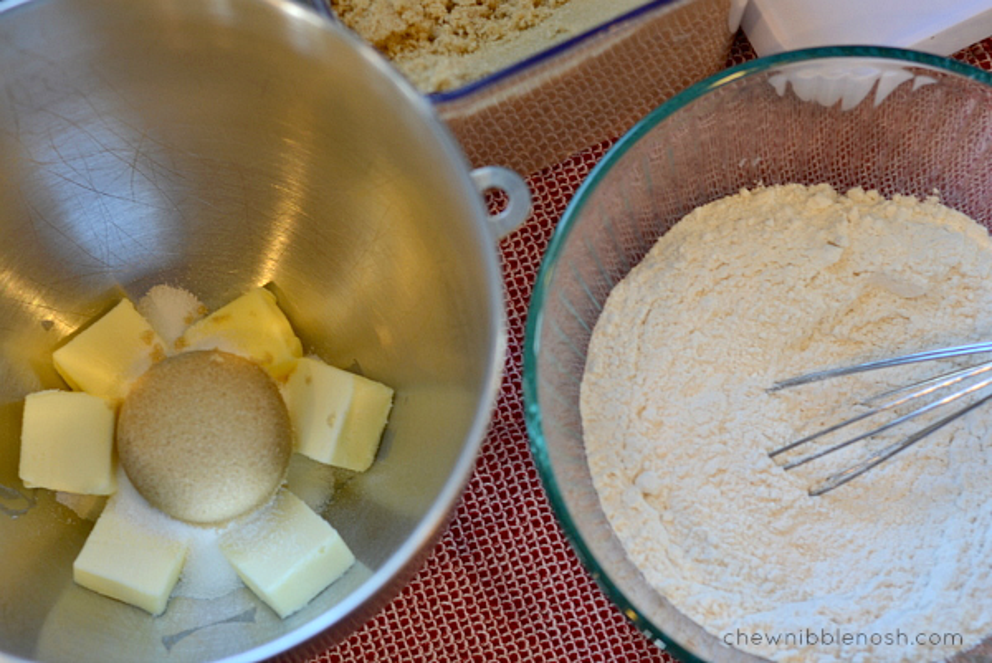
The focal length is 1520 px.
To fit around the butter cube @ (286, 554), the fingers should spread 35 millimetres.
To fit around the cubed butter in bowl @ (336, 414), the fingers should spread 33 millimetres.
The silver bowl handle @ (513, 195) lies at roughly 422 millimetres from the camera.
